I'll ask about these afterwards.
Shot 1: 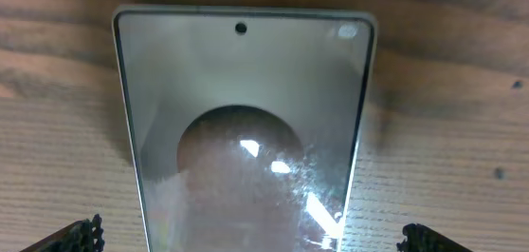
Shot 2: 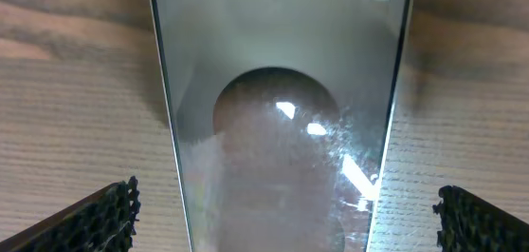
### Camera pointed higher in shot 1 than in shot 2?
Yes.

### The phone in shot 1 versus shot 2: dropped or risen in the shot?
Dropped.

